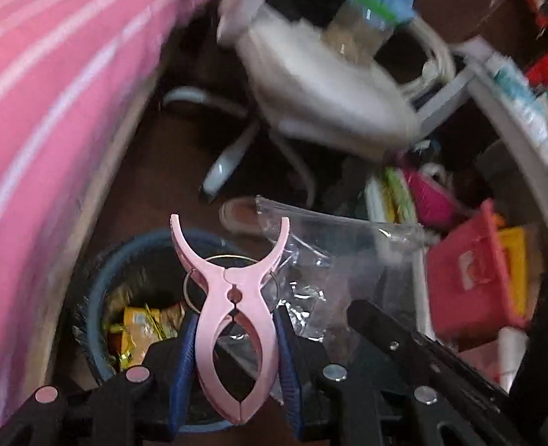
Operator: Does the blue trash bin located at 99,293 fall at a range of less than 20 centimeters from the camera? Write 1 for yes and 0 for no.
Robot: 0
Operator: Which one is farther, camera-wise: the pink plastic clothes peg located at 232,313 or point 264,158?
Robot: point 264,158
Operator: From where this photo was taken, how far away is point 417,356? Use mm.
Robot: 127
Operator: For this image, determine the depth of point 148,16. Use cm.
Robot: 37.6
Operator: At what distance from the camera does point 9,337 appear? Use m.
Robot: 0.162
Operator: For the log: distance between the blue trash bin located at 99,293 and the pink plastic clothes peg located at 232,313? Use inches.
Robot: 10.6
